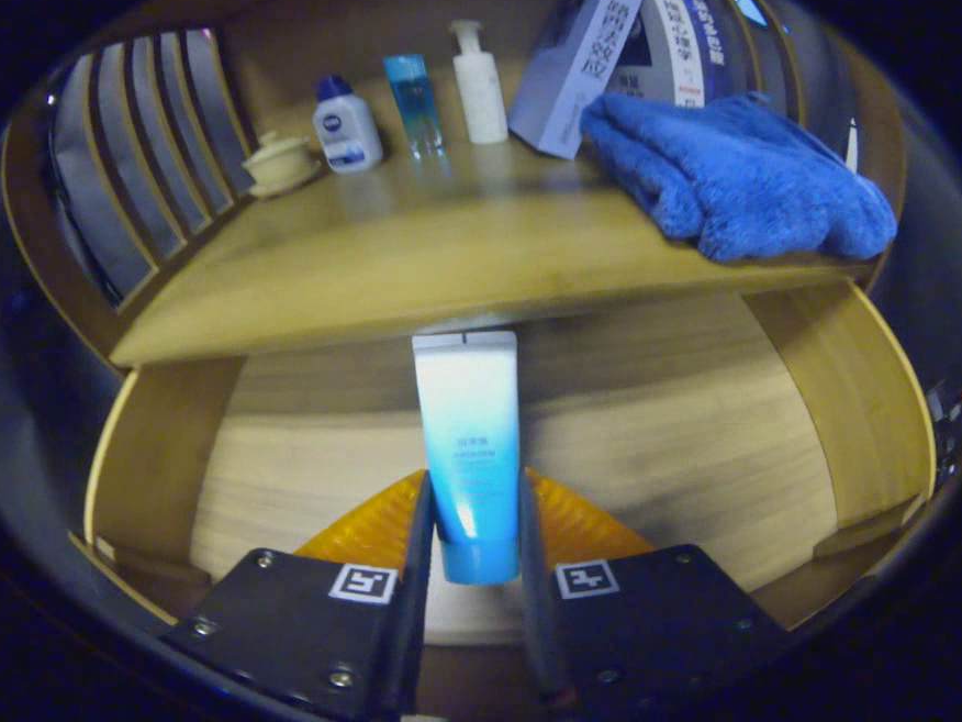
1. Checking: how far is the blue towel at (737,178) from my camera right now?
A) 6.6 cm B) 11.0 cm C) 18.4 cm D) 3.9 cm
B
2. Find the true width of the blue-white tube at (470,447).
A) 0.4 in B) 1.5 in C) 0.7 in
B
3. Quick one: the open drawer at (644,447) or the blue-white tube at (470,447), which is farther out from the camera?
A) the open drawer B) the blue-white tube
A
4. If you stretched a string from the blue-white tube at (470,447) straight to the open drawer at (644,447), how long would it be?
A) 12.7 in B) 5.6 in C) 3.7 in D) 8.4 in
B
